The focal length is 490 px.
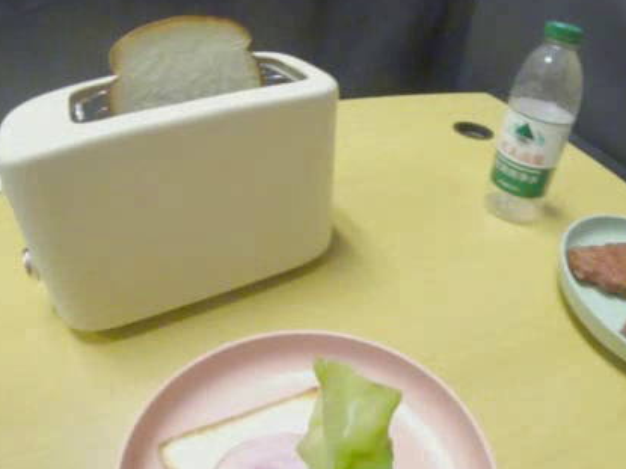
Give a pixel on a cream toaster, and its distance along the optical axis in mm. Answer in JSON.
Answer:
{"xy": [171, 196], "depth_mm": 278}

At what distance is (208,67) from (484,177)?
34.4cm

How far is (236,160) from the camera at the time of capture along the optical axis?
285 millimetres

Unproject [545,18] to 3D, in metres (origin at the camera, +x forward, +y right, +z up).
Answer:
(0.661, 0.346, 0.421)

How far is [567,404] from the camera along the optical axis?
0.284 metres

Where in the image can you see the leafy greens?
[347,453]

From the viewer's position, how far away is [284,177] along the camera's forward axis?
12.23 inches

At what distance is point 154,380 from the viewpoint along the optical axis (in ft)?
0.976

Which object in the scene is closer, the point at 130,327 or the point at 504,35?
the point at 130,327

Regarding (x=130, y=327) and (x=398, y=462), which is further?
(x=130, y=327)

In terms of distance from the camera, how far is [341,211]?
460 millimetres

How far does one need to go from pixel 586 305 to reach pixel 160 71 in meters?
0.342

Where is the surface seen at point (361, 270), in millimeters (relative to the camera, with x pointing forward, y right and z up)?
(392, 38, -33)

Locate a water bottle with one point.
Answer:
(537, 124)

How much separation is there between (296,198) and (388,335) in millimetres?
127

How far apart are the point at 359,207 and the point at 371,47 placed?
0.520 m

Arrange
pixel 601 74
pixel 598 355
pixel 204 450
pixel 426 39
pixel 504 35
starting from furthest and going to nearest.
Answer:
1. pixel 426 39
2. pixel 504 35
3. pixel 601 74
4. pixel 598 355
5. pixel 204 450

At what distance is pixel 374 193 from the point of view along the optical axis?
19.20 inches

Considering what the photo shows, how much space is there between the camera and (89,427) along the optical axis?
266mm

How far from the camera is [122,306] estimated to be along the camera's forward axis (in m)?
0.311
